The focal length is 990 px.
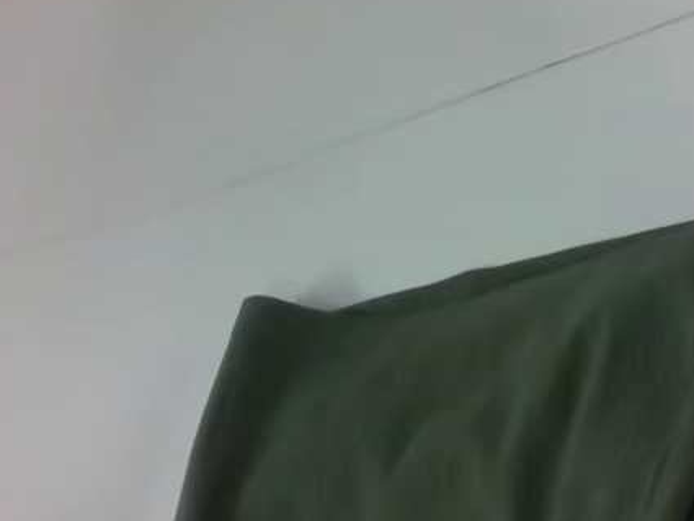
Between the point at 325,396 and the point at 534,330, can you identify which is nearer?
the point at 534,330

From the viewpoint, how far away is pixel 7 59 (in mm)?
775

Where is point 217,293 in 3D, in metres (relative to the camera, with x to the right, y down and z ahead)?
(-0.058, 0.015, 0.451)

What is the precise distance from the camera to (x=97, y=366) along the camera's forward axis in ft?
1.629

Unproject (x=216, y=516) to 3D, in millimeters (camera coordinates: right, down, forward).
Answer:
(-42, 82, 319)

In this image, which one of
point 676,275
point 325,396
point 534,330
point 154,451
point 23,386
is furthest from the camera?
point 23,386

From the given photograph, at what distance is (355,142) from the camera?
42.8 centimetres

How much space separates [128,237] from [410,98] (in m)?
0.192

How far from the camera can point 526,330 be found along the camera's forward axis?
29.2 centimetres

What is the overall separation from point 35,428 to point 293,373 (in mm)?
219

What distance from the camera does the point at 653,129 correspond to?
1.043 ft

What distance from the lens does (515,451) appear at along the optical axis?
25.4 centimetres

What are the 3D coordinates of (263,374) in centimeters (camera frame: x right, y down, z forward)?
(-2.9, 4.0, 35.0)

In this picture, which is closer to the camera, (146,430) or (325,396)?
(325,396)

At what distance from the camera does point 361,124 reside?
1.412 feet

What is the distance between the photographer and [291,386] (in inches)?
13.57

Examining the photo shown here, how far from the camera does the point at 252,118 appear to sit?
19.51 inches

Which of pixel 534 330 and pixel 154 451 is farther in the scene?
pixel 154 451

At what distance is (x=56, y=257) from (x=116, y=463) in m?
0.171

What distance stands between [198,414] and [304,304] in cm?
6.7

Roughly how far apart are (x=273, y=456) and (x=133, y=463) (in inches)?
5.40

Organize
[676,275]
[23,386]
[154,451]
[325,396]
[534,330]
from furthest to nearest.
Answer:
[23,386]
[154,451]
[325,396]
[534,330]
[676,275]

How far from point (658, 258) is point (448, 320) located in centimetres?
9.2
